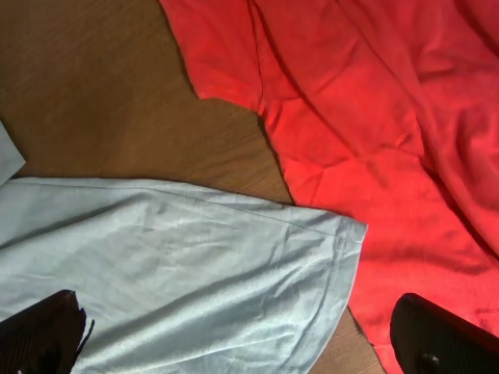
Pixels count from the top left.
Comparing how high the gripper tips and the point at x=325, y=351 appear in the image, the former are higher.
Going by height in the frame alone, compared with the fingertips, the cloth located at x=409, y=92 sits higher.
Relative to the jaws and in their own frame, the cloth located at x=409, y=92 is 0.145 meters to the right, 0.025 meters up and 0.221 meters forward.
